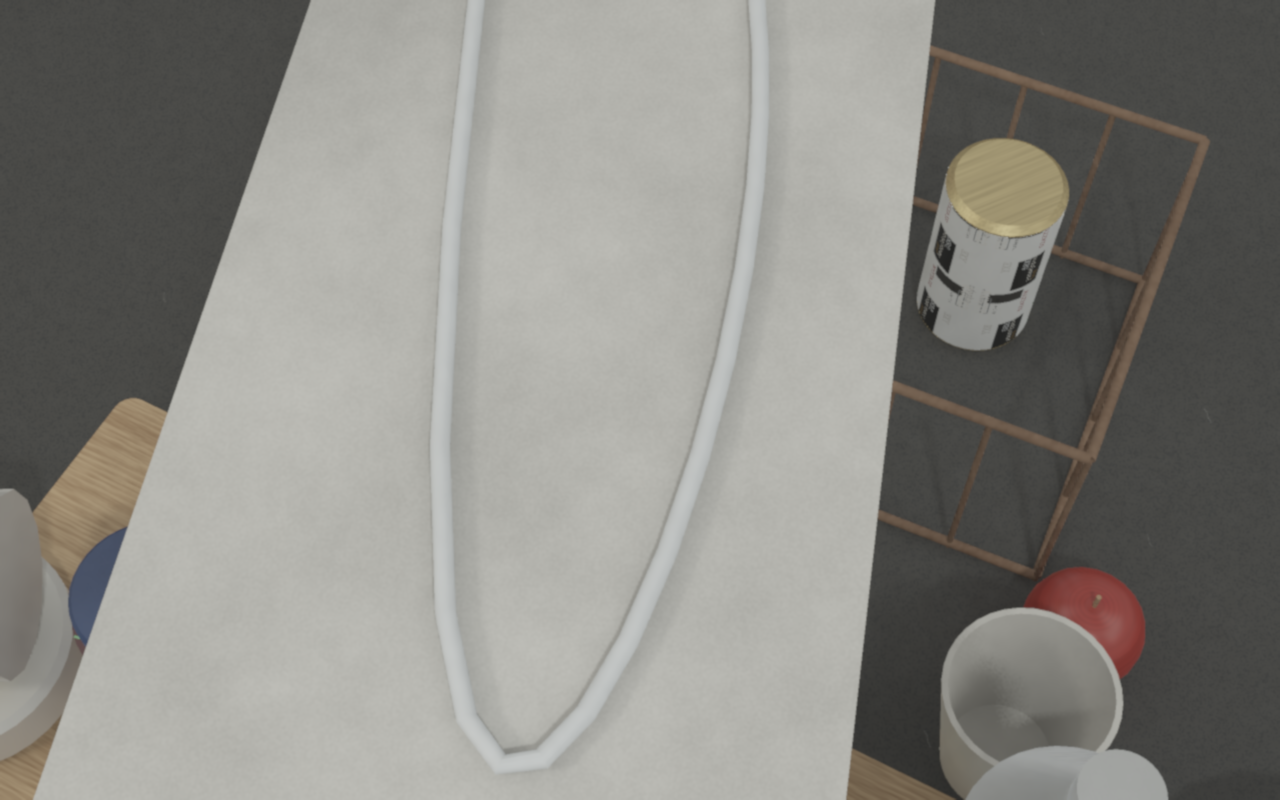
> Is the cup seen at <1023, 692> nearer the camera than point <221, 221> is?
Yes
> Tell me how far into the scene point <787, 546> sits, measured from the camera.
0.372 m
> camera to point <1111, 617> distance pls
0.901 m
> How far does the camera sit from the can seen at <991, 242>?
0.953 m
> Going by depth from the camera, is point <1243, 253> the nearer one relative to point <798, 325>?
No
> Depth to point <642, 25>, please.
0.444 m
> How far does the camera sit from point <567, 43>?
0.441 m
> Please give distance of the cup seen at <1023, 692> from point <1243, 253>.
0.337 m
